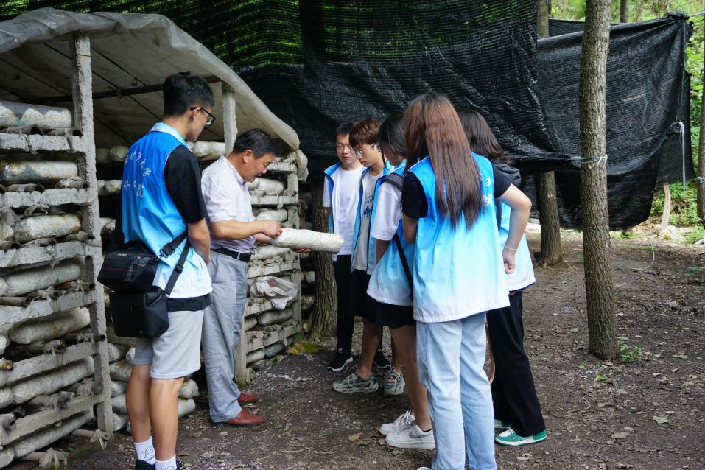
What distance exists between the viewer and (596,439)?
150 inches

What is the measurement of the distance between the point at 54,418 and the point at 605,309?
4.19 m

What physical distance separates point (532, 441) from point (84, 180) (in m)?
3.26

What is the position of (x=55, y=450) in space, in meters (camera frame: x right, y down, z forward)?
(-1.76, 1.28, 3.54)

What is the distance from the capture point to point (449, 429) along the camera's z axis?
304 cm

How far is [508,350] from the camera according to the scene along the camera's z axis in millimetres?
3639

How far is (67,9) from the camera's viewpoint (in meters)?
6.32

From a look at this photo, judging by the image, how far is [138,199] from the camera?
298 centimetres

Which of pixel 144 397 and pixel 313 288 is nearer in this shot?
pixel 144 397

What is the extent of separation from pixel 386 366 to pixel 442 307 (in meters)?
2.36

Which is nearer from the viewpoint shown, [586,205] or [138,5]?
[586,205]

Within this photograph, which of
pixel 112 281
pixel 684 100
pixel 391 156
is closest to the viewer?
pixel 112 281

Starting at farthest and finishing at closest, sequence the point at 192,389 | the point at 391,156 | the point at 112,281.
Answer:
the point at 192,389
the point at 391,156
the point at 112,281

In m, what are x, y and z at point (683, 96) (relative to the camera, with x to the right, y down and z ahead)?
(3.72, -1.56, 6.71)

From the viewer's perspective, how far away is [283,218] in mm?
5754

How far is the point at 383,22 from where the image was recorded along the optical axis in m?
5.53

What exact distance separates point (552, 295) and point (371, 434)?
4056mm

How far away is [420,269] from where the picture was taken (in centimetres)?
304

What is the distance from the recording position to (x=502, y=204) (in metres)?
3.59

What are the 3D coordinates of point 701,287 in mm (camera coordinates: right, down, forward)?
(4382, 661, 7484)

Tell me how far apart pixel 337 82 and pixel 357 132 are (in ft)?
5.09

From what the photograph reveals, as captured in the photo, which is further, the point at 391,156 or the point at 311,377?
the point at 311,377

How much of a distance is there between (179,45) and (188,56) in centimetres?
20
